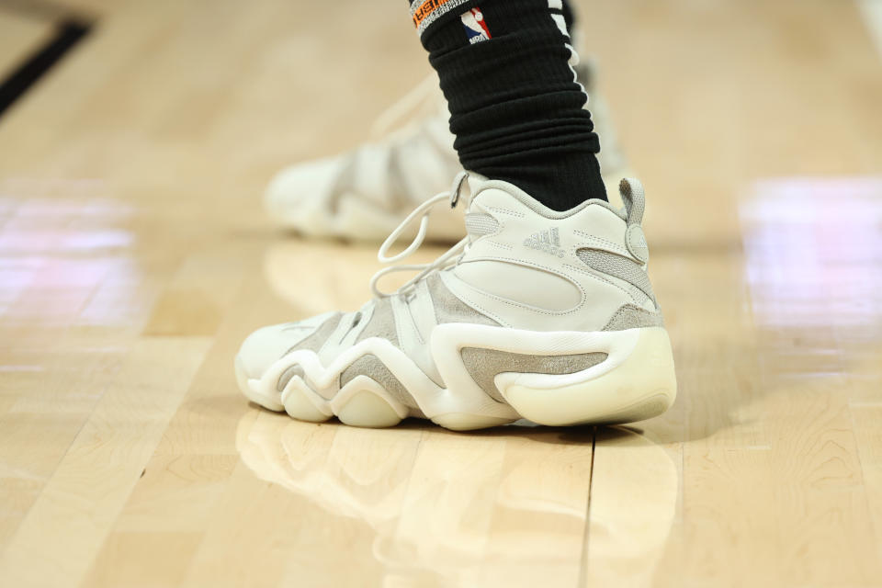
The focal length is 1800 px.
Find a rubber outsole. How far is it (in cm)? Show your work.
Location: (522, 394)
Edges: (250, 398), (676, 387)
Span in pixels = √((676 − 250)² + (398 − 387)²) = 426 px
True span ≈ 31.9 cm
Depth = focal length × true span / span in pixels = 1800 × 31.9 / 426 = 134.8 cm
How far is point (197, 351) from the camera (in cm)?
159.3
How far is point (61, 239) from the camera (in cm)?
191.1
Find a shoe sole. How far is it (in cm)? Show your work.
Location: (463, 401)
Edges: (243, 390), (672, 375)
Span in pixels = √((672 − 243)² + (390 − 375)²) = 429 px
True span ≈ 32.4 cm
Depth = focal length × true span / span in pixels = 1800 × 32.4 / 429 = 135.9 cm
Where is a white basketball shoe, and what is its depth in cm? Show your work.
Location: (485, 327)
Edges: (239, 378), (650, 290)
Span in pixels = √((650 − 239)² + (378 − 290)²) = 420 px
True span ≈ 31.6 cm
Depth = focal length × true span / span in pixels = 1800 × 31.6 / 420 = 135.4 cm
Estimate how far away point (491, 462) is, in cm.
133.8
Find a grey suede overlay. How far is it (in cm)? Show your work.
Location: (520, 364)
Edges: (467, 367), (606, 356)
Span in pixels = √((606 − 467)² + (367 − 356)²) = 139 px
True span ≈ 10.5 cm
Depth = focal length × true span / span in pixels = 1800 × 10.5 / 139 = 136.0 cm
